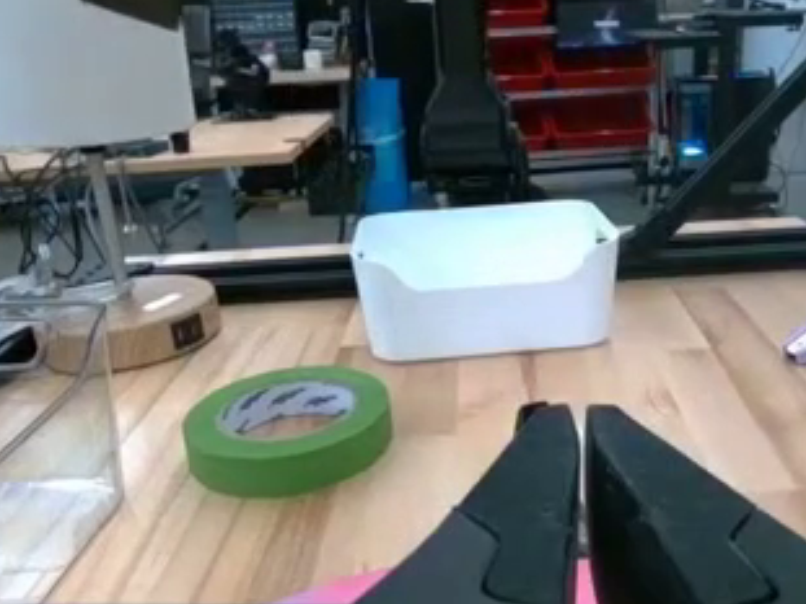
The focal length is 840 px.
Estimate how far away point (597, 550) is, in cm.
9.5
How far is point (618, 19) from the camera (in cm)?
427.2
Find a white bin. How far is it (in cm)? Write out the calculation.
Location: (491, 309)
Endpoints: (359, 290), (615, 271)
Apparent span = sqrt((615 - 359)**2 + (290 - 271)**2) = 257 px
Real span ~ 18.5 cm
Distance from the camera = focal length * real span / apparent span = 840 * 18.5 / 257 = 60.5 cm
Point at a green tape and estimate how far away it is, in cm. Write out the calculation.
Location: (244, 465)
Endpoints: (186, 449), (391, 415)
Apparent span = sqrt((391 - 186)**2 + (449 - 415)**2) = 208 px
Real span ~ 11.4 cm
Distance from the camera = focal length * real span / apparent span = 840 * 11.4 / 208 = 46.0 cm
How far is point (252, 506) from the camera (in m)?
0.445
